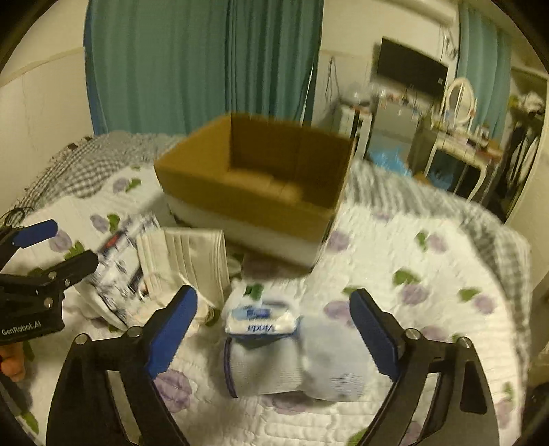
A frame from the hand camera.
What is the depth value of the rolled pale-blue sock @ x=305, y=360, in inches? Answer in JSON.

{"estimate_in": 5}

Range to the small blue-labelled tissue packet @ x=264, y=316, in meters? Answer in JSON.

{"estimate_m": 0.15}

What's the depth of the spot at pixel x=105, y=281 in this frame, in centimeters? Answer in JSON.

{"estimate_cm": 15}

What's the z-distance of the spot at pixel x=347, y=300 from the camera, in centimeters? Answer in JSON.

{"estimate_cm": 23}

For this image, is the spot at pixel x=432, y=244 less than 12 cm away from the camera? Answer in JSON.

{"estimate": false}

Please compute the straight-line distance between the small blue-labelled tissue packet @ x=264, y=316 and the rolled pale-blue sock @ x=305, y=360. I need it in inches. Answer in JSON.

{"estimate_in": 2}

